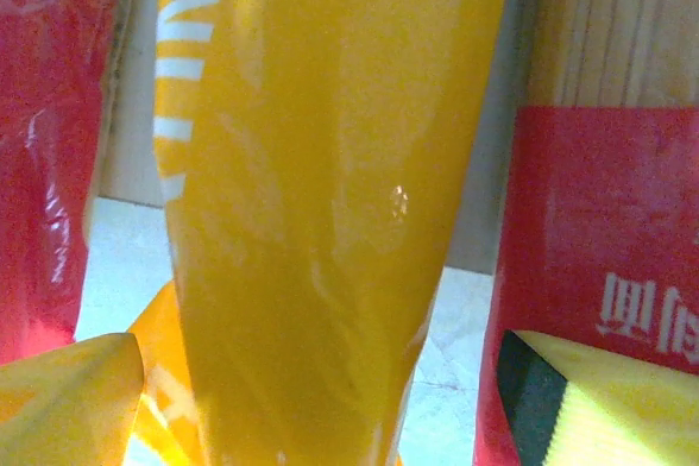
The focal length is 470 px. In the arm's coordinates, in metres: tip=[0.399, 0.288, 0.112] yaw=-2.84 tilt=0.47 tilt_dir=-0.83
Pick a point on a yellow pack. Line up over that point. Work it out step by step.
Yellow pack: pixel (319, 169)
Going straight down, the gripper lands at: (320, 358)
Gap right in the image ≈ 0.004 m
Gap up in the image ≈ 0.037 m
Image right, in the arm's axes = (cos(yaw), sin(yaw)) = (cos(-2.84), sin(-2.84)) = (-0.955, -0.297)
Image up, in the arm's axes = (-sin(yaw), cos(yaw)) = (0.297, -0.955)
Move = gap right · image right + gap up · image up = 0.004 · (-0.955, -0.297) + 0.037 · (0.297, -0.955) = (0.007, -0.037) m
Target = tip + move = (0.399, 0.288) + (0.007, -0.037) = (0.406, 0.251) m
Length of the move = √(0.007² + (-0.037)²) = 0.038 m
Lined up before the move (within 0.02 m)? 0.038 ≥ 0.02, so no
